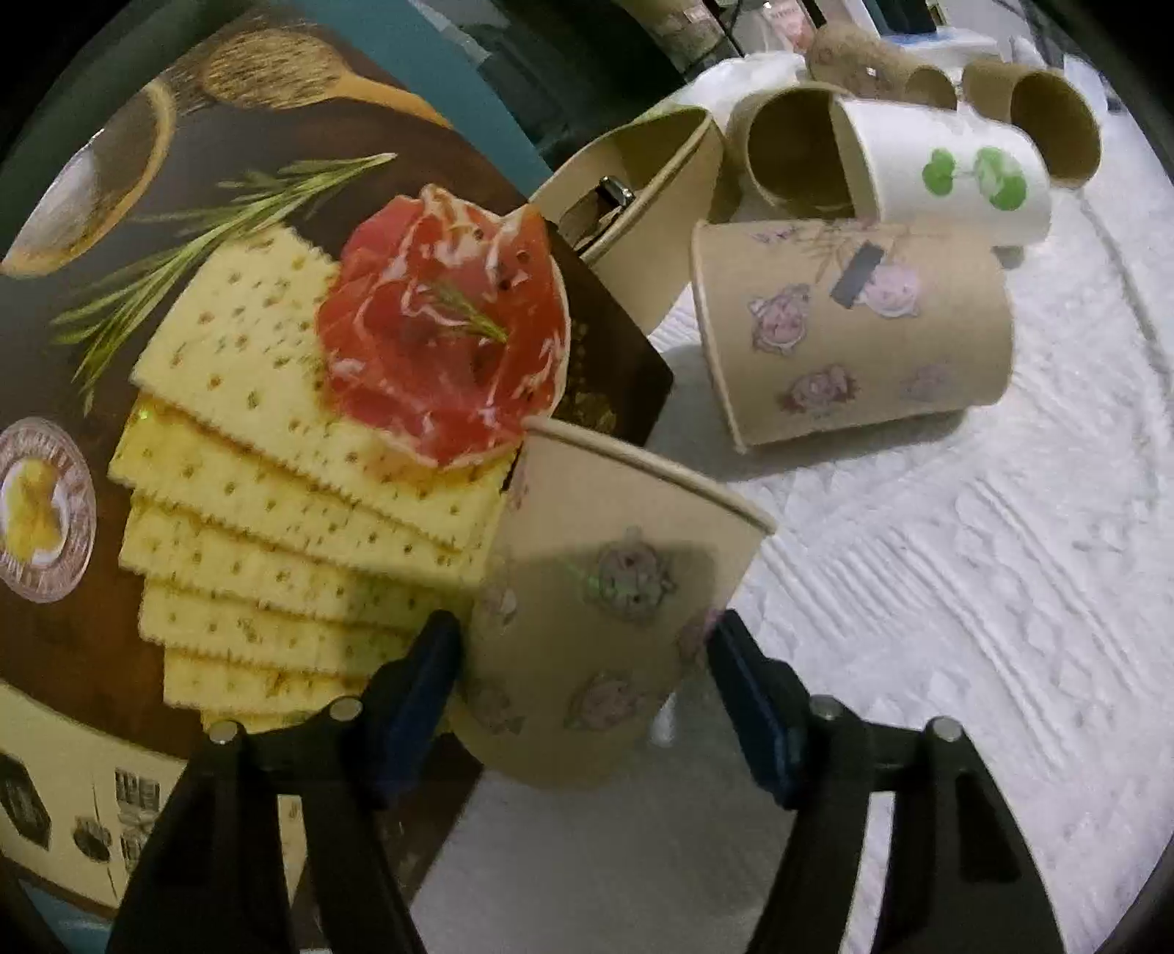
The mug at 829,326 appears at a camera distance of ten centimetres.
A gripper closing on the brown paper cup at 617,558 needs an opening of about five centimetres.
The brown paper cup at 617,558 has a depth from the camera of nine centimetres.
